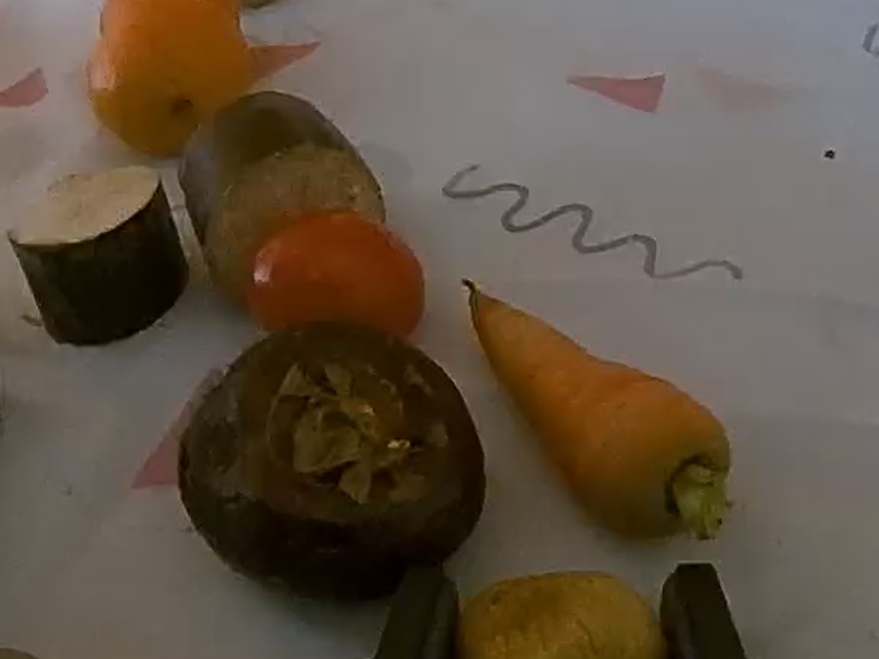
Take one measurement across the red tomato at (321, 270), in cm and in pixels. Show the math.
Real size ≈ 2.9 cm
Edge pixels: (252, 268), (421, 275)
Size in pixels = sqrt((421 - 252)^2 + (275 - 268)^2) = 169 px
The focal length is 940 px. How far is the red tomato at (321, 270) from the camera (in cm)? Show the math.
Distance from the camera = focal length * real size / size in pixels = 940 * 2.9 / 169 = 16.1 cm
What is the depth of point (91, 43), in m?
0.26
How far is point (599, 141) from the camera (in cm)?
20.4
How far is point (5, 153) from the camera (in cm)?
22.1
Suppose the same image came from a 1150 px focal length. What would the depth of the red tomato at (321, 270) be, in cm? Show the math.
Distance from the camera = focal length * real size / size in pixels = 1150 * 2.9 / 169 = 19.7 cm
